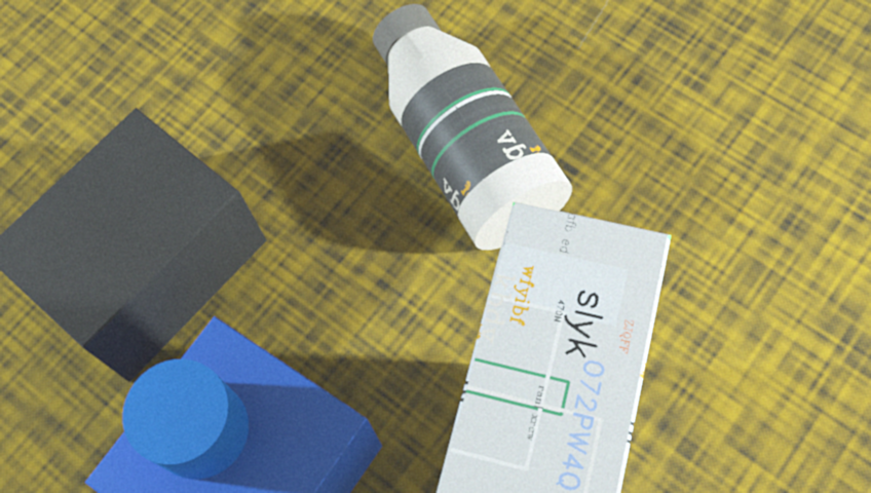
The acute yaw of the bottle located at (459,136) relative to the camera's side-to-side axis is 61°.
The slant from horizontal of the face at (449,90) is 8°.
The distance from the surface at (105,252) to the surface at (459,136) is 6.1 inches.
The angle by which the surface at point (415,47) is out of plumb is 61°.
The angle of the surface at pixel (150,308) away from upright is 0°.
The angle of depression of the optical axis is 67°.
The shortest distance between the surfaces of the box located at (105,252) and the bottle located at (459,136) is 3.1 inches.
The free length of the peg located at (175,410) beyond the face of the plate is 1.2 inches.
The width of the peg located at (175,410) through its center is 1.5 inches.
